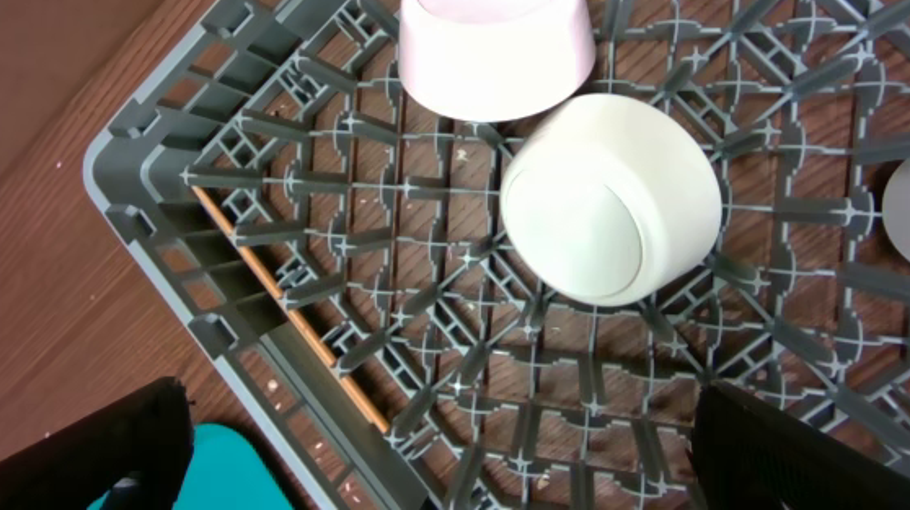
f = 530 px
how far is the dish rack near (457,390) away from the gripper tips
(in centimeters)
It's 30.5 centimeters.

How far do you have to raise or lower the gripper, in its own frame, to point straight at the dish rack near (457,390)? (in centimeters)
The up/down move of the end effector in its own frame that lines it up with the dish rack near (457,390) is 20.5 centimeters down.

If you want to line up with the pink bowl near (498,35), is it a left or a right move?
Right, no doubt.

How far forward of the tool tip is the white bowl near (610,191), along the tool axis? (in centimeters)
Around 15.9 centimeters forward.

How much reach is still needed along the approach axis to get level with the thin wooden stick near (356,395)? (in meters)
Around 0.224 meters forward.

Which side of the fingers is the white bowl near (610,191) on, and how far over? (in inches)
About 3.1 inches to the right, I think.

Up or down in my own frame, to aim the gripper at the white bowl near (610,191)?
For pointing at the white bowl near (610,191), the required vertical shift in the gripper's own frame is down.

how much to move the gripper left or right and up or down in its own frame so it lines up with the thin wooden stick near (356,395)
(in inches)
Go 2.5 inches to the left and 8.2 inches down.

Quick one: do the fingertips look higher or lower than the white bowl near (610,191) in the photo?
In the photo, the fingertips appear lower than the white bowl near (610,191).

